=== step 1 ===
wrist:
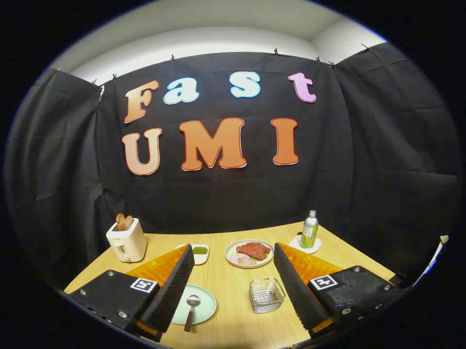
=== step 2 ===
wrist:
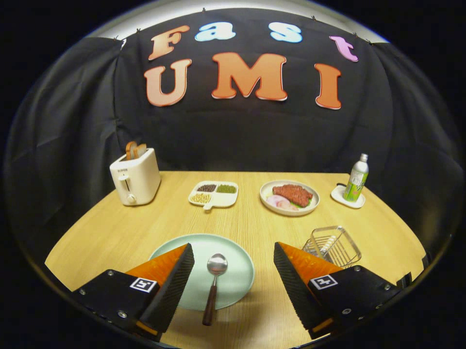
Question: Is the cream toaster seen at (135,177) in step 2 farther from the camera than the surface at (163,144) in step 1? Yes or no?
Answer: No.

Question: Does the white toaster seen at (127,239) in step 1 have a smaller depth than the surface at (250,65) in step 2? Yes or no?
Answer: Yes.

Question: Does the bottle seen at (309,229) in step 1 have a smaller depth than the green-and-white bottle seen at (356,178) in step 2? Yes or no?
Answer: No.

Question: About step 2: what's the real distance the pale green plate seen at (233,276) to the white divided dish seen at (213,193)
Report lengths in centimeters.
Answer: 32.8 cm.

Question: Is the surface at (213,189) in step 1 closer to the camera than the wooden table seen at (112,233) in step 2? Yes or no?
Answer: No.

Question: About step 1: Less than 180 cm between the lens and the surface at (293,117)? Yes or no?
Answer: Yes.

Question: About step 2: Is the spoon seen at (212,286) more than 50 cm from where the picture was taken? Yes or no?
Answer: No.

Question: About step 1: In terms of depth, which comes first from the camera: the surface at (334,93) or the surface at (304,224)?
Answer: The surface at (304,224).

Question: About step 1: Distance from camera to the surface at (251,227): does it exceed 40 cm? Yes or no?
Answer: Yes.

